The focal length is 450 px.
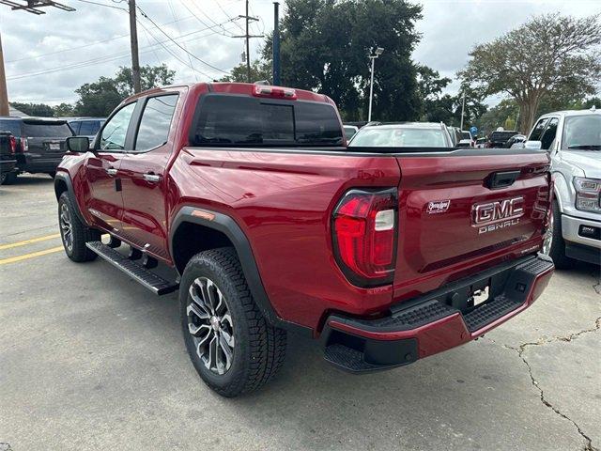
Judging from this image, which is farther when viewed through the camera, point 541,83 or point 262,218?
point 541,83

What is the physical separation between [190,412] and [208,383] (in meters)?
0.20

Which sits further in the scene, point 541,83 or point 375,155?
point 541,83

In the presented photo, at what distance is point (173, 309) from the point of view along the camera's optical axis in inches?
157

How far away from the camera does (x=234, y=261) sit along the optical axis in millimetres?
2557

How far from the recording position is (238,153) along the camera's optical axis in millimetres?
2500

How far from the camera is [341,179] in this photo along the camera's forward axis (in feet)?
6.22

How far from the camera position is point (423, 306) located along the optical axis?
211 cm

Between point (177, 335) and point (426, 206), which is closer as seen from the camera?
point (426, 206)

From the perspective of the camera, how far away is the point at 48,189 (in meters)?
11.9

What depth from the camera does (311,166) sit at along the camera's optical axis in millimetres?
2033

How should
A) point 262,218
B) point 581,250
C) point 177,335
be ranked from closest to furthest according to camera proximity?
point 262,218
point 177,335
point 581,250

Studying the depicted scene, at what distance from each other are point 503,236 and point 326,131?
1.95m

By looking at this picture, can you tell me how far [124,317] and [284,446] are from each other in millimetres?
2110

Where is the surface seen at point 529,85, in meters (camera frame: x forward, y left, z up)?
(34.41, -17.60, 10.73)

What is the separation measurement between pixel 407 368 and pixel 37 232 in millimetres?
6320

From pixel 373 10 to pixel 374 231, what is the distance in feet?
131

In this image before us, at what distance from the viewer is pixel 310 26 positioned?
126 ft

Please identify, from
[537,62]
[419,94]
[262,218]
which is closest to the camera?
[262,218]

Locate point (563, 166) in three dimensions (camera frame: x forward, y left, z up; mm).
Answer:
(4988, -2939, 655)

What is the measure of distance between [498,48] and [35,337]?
37.2 metres

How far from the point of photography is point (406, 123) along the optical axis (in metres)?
8.03

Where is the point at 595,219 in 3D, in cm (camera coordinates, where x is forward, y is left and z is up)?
(444, -293, 6)
